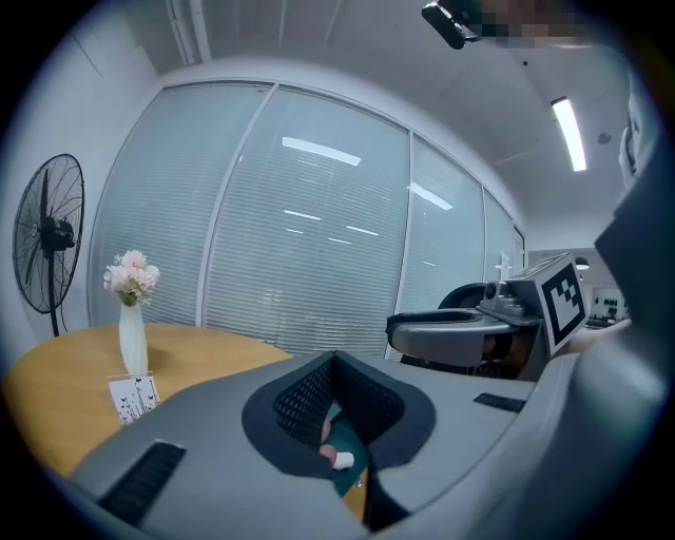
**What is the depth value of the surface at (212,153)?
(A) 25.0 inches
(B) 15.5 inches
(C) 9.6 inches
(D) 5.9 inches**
A

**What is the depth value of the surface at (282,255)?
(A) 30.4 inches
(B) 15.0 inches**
A

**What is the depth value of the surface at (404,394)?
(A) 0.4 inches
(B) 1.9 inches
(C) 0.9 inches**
B

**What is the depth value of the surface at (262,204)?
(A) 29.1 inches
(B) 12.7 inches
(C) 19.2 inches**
A

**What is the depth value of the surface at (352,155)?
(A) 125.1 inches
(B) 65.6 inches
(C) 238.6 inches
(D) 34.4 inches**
D

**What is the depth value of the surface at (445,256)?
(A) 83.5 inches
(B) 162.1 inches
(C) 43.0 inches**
C

